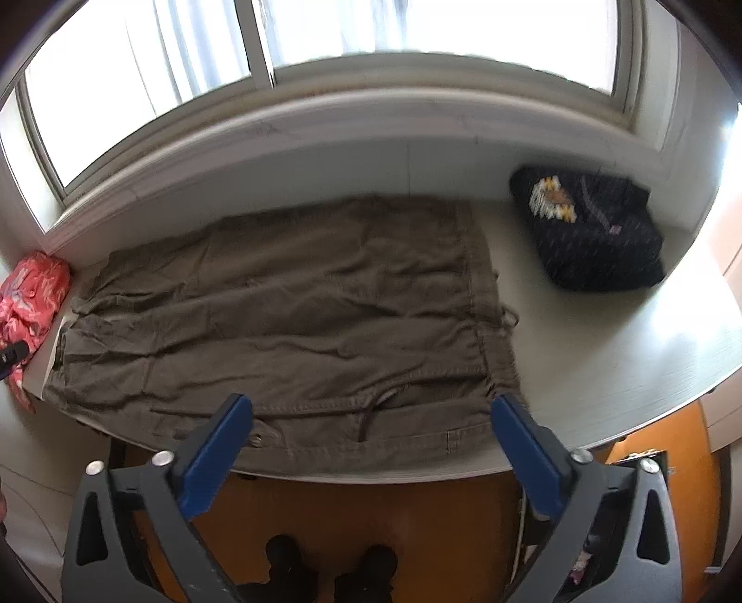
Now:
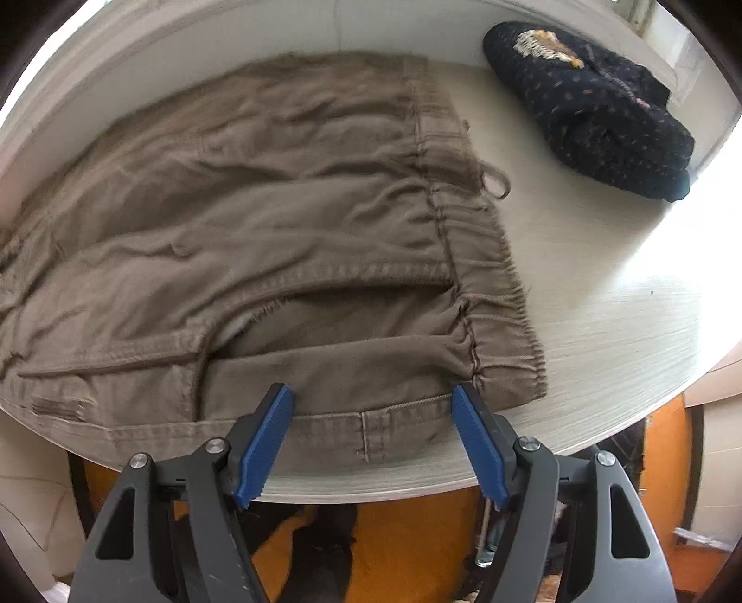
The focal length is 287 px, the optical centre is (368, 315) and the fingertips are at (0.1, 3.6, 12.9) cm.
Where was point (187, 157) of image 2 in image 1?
[335, 292]
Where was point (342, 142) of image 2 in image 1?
[428, 293]
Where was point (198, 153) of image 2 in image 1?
[340, 290]
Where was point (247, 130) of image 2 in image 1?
[372, 280]
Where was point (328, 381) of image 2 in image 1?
[431, 418]
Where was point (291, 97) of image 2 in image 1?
[392, 253]
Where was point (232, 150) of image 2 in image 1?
[365, 293]
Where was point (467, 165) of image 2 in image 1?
[495, 313]
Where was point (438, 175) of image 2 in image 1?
[480, 317]
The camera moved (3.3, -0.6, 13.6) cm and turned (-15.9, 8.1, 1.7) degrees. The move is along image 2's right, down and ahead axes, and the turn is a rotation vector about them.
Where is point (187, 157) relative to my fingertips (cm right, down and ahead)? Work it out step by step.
In image 1: (335, 292)
Lens distortion: too large to triangulate
Depth: about 13.6 cm
Right of the camera: about -11.7 cm
Down from the camera: about -10.2 cm
From the fingertips = (right, down, depth) - fingertips = (-11.7, -10.2, 13.6) - (0.1, 3.6, 12.9) = (-11.8, -13.8, 0.7) cm
Between the fingers? no
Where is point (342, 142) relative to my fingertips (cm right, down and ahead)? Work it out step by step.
In image 1: (428, 293)
Lens distortion: too large to triangulate
Depth: about 14.2 cm
Right of the camera: about -1.4 cm
Down from the camera: about -9.9 cm
From the fingertips = (right, down, depth) - fingertips = (-1.4, -9.9, 14.2) - (0.1, 3.6, 12.9) = (-1.5, -13.5, 1.3) cm
Between the fingers? no
